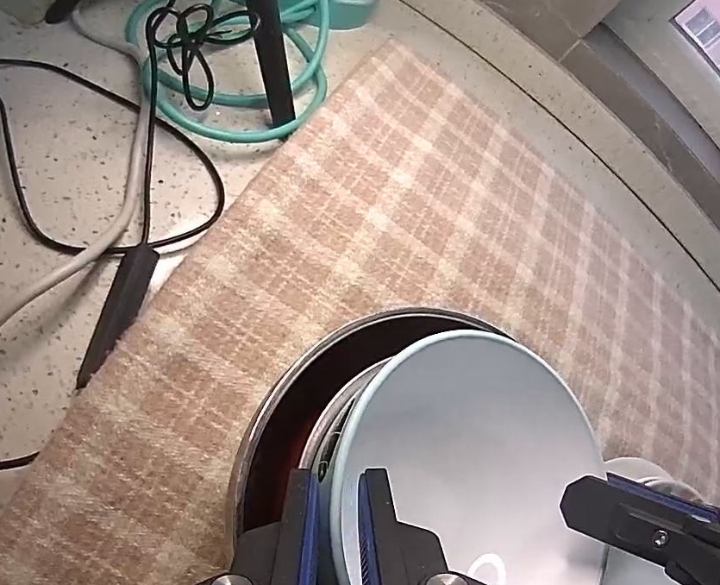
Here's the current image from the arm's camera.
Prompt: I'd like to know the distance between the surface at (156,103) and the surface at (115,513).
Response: 0.216 m

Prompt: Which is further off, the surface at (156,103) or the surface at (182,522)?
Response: the surface at (156,103)

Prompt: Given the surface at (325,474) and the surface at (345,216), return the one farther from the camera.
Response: the surface at (345,216)

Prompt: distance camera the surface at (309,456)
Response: 0.139 m

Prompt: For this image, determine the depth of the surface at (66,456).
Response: 0.167 m

